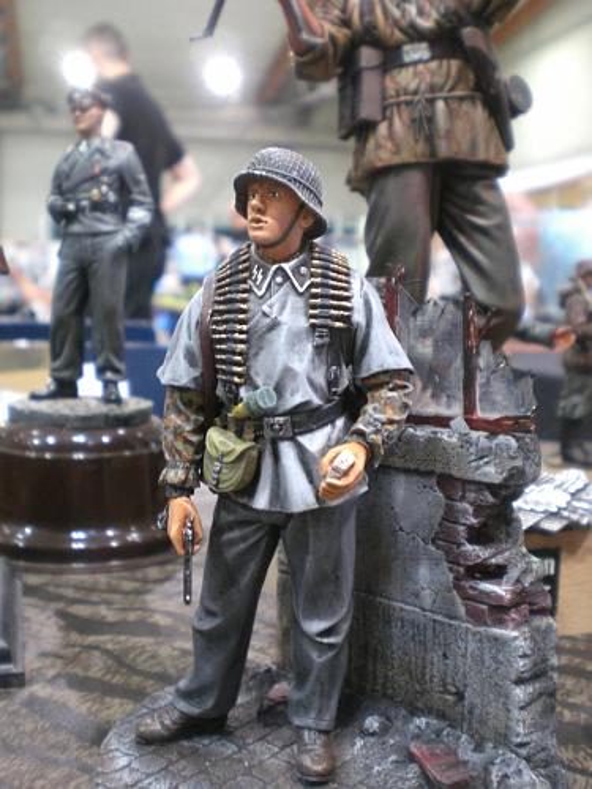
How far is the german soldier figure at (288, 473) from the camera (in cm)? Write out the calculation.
Opposite edges: (296, 151), (171, 742)
Actual span ≈ 11.7 cm
Apparent span = sqrt((296 - 171)^2 + (742 - 151)^2) = 604 px
Focal length ≈ 870 px
Depth = focal length * actual span / apparent span = 870 * 11.7 / 604 = 16.9 cm
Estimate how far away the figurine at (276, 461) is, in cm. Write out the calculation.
Opposite edges: (285, 146), (163, 744)
Actual span ≈ 11.8 cm
Apparent span = sqrt((285 - 163)^2 + (744 - 146)^2) = 610 px
Depth = focal length * actual span / apparent span = 870 * 11.8 / 610 = 16.8 cm
